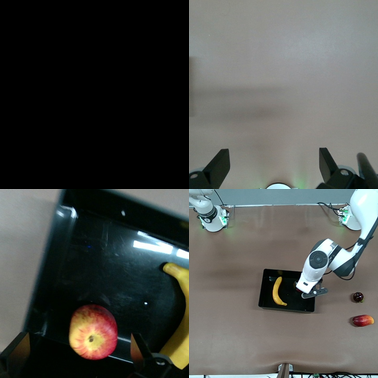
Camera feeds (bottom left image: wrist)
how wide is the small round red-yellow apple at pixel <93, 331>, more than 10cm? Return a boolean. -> False
